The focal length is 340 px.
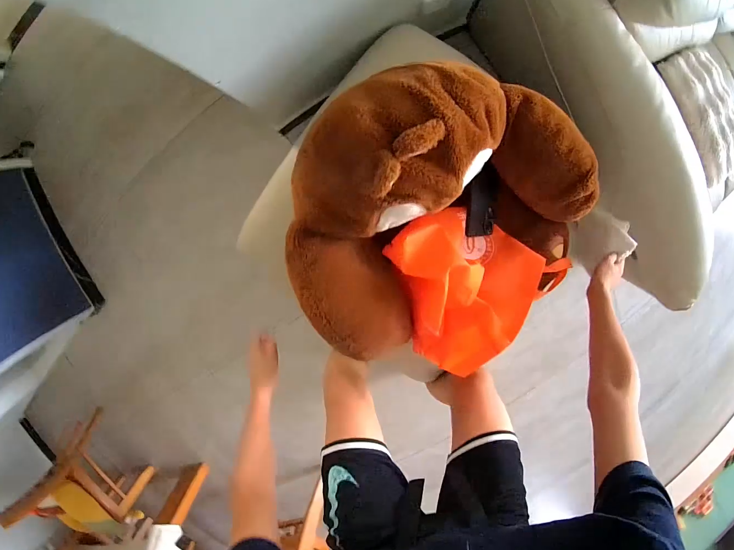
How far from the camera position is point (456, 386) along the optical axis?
698mm

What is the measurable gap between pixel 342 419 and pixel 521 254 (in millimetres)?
478

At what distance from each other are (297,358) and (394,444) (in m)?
0.54

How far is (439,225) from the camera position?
1.743ft

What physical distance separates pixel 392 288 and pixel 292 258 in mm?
178

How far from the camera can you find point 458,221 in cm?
58.1

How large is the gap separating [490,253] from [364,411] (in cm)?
40.5

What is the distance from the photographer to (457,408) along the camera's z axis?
2.221 ft

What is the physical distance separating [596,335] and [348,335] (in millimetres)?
411

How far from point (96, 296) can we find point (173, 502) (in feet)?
3.48

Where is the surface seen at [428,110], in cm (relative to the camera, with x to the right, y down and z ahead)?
(7.5, -19.4, 36.3)

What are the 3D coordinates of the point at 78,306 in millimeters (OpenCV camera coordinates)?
(-1328, 109, 1145)

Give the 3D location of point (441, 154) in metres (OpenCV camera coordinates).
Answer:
(0.091, -0.146, 0.387)

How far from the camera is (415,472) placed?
137.4 cm

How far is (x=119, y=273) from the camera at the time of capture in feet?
3.82

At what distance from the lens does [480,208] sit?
2.024 feet

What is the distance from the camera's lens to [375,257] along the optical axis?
560mm

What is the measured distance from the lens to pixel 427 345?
65.4 cm
